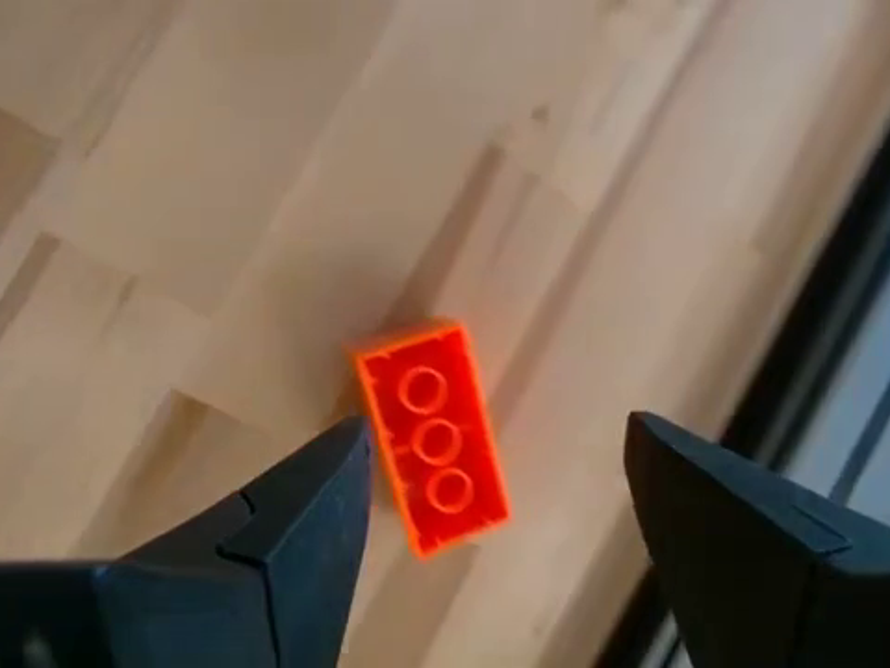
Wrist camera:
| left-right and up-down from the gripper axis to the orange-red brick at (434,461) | 0.015 m to the left and 0.040 m down |
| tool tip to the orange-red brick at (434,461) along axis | 0.055 m |
